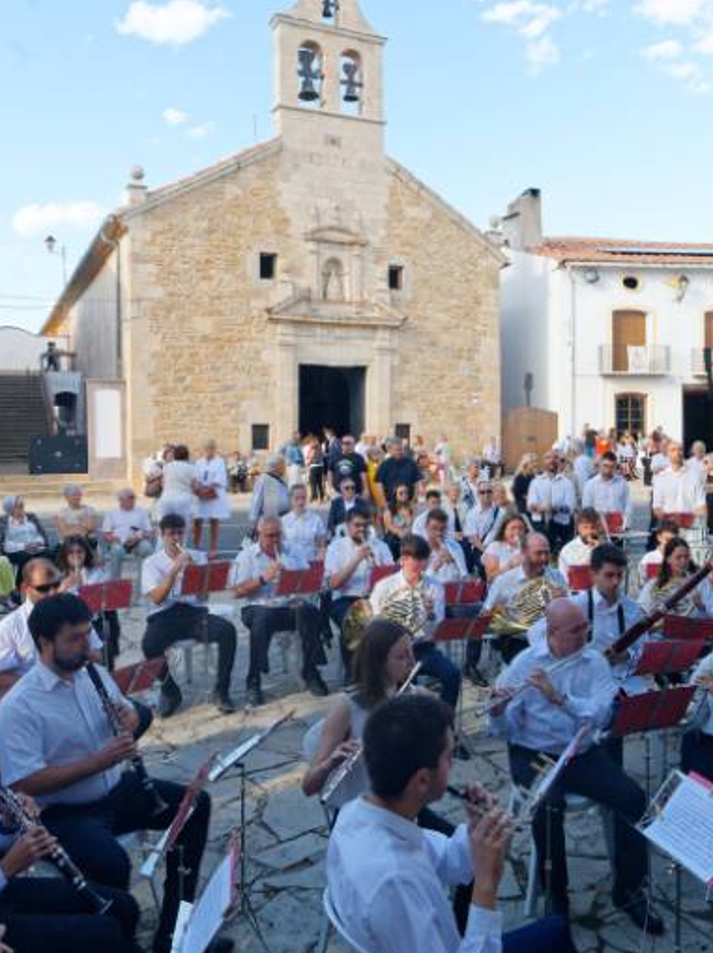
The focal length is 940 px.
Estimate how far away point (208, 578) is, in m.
7.078
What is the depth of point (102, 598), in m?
6.863
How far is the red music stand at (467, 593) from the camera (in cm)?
720.7
